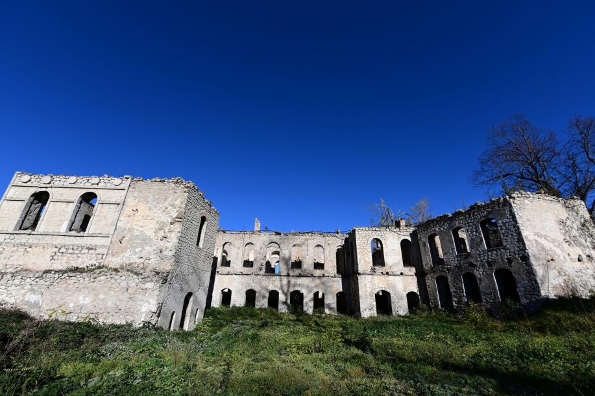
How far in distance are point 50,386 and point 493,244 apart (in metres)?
19.7

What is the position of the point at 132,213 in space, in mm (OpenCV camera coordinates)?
(-7415, 728, 11589)

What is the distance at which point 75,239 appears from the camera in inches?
438

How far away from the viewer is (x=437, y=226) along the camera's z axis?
56.5 feet

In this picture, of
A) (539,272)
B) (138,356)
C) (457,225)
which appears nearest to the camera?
(138,356)

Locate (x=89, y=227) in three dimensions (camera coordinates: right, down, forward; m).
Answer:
(-9.10, 1.30, 11.30)

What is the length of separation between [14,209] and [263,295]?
50.0 feet

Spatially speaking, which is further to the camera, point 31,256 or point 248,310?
point 248,310

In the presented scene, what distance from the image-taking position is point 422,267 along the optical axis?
59.0ft

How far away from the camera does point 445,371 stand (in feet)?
21.0

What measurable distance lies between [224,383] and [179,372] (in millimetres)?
1199

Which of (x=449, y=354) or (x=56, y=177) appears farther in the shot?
(x=56, y=177)

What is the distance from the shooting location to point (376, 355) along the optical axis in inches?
319

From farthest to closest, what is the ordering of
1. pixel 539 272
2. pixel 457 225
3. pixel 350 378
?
pixel 457 225, pixel 539 272, pixel 350 378

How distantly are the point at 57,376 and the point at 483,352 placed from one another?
1098 cm

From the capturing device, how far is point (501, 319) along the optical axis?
41.1 ft

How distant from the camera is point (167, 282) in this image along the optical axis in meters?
10.4

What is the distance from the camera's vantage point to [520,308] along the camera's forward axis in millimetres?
12148

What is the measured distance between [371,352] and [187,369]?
5.65 meters

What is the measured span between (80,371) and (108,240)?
6.49 m

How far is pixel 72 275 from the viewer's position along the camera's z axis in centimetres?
1005

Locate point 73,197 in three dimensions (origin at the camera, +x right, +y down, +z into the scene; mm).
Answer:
(-10517, 1, 12178)

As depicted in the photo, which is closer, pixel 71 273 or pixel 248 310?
pixel 71 273
